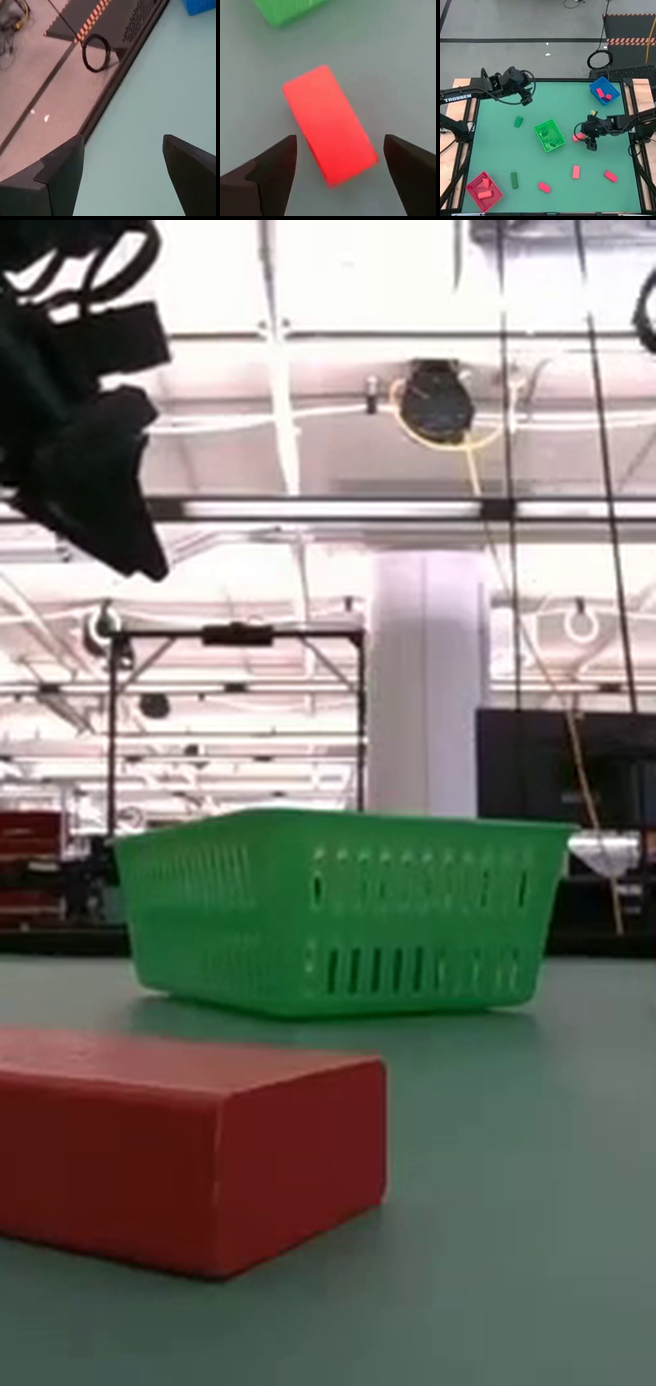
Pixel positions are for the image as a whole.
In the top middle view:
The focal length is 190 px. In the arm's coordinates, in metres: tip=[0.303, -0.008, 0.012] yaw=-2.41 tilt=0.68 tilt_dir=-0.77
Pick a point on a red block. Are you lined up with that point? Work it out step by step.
Red block: pixel (330, 122)
Spot straight below the gripper: (340, 141)
Gap right in the image ~ -0.005 m
Gap up in the image ~ 0.009 m
Image right, in the arm's axes = (cos(yaw), sin(yaw)) = (cos(-2.41), sin(-2.41)) = (-0.744, -0.668)
Image up, in the arm's axes = (-sin(yaw), cos(yaw)) = (0.668, -0.744)
Move = gap right * image right + gap up * image up = -0.005 * (-0.744, -0.668) + 0.009 * (0.668, -0.744) = (0.010, -0.003) m
Target = tip + move = (0.303, -0.008) + (0.010, -0.003) = (0.313, -0.011) m
Length of the move = sqrt(0.010**2 + (-0.003)**2) = 0.010 m
Lined up (within 0.02 m)? 0.010 < 0.02, so yes
